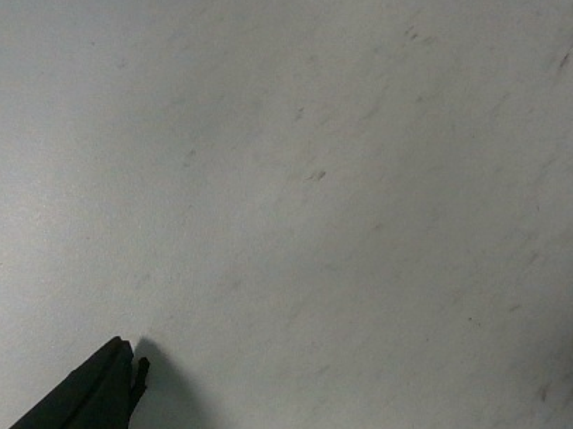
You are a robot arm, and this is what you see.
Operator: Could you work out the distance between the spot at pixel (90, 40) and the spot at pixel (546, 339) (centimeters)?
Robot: About 10.1 centimeters apart.
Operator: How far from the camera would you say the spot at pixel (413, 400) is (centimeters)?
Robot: The camera is 9.9 centimeters from the spot at pixel (413, 400).
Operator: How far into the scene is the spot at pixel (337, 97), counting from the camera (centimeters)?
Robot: Somewhere near 10.4 centimeters.
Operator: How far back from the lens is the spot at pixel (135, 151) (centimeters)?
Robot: I'd estimate 10.4 centimeters.
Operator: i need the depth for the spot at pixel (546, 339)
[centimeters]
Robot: I'd say 10.0 centimeters.
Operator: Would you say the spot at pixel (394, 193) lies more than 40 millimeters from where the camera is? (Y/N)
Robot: Y
